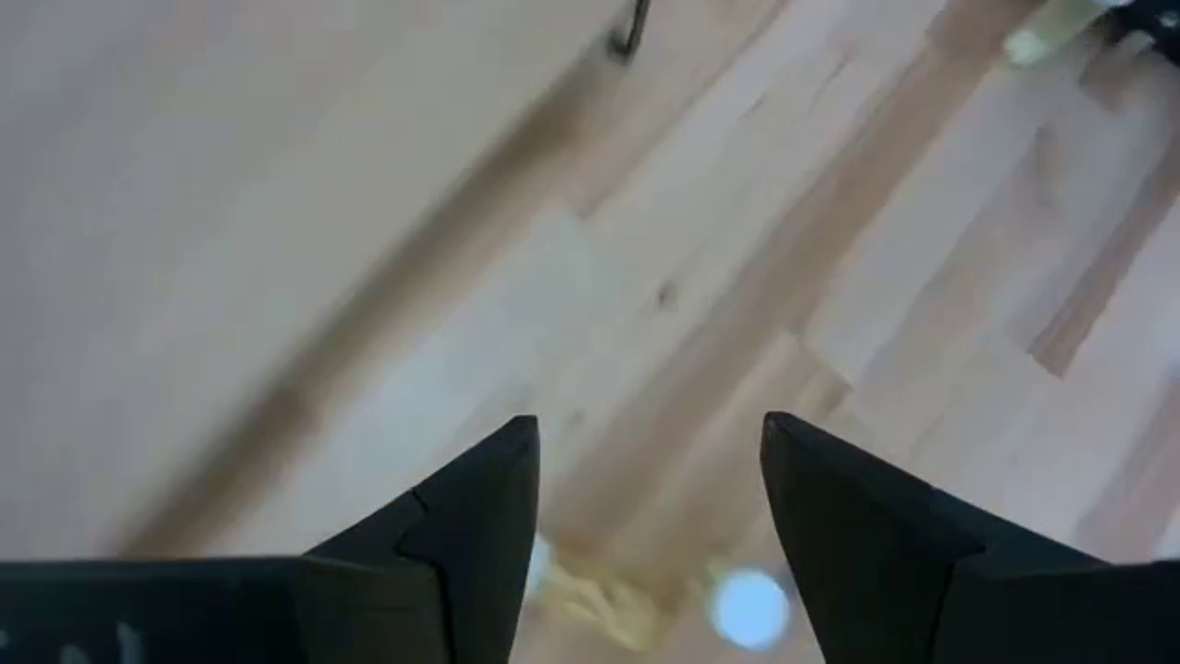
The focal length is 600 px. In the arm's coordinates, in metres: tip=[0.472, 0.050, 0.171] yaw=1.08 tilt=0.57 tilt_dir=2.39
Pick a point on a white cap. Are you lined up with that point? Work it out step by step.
White cap: pixel (747, 607)
Spot straight below the gripper: (558, 452)
Error right in the image ≈ 0.064 m
Error up in the image ≈ -0.056 m
Image right, in the arm's axes = (cos(yaw), sin(yaw)) = (cos(1.08), sin(1.08)) = (0.471, 0.882)
Image up, in the arm's axes = (-sin(yaw), cos(yaw)) = (-0.882, 0.471)
Move = error right × image right + error up × image up = 0.064 × (0.471, 0.882) + (-0.056) × (-0.882, 0.471) = (0.080, 0.030) m
Goal = tip + move = (0.472, 0.050) + (0.080, 0.030) = (0.552, 0.080) m
Distance to move = √(0.080² + 0.030²) = 0.085 m
Lined up (within 0.02 m)? 0.085 ≥ 0.02, so no
